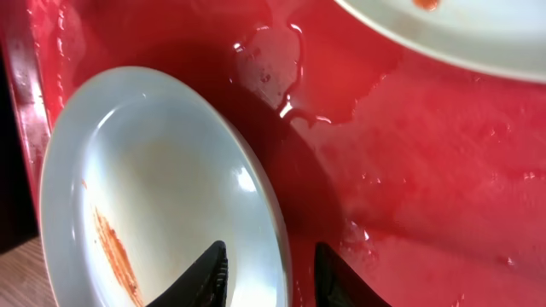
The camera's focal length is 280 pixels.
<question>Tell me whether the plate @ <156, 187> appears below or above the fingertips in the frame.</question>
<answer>The plate @ <156, 187> appears above the fingertips in the frame.</answer>
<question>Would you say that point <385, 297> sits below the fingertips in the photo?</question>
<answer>Yes.</answer>
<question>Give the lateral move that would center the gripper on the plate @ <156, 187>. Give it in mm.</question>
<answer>62 millimeters left, more or less.</answer>
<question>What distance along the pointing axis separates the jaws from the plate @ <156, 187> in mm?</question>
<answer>Looks like 56 millimeters.</answer>
